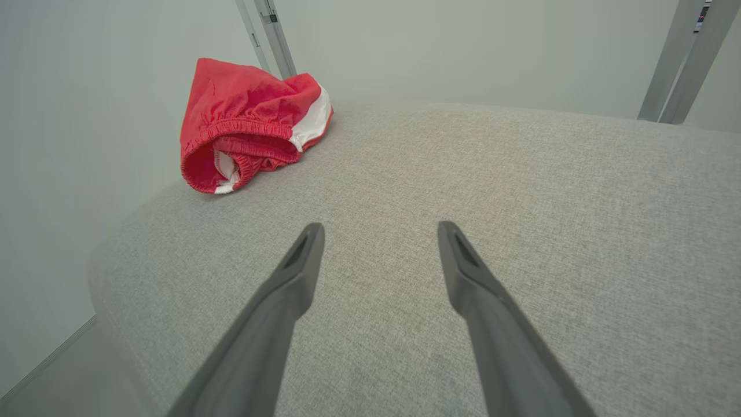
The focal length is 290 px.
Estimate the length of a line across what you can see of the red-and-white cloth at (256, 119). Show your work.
Physical span ≈ 14.6 cm
Endpoints: (247, 181), (264, 71)
Span in the image = √((264 − 247)² + (181 − 71)²) = 111 px
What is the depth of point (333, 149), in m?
0.372
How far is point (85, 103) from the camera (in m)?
0.560
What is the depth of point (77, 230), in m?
0.586
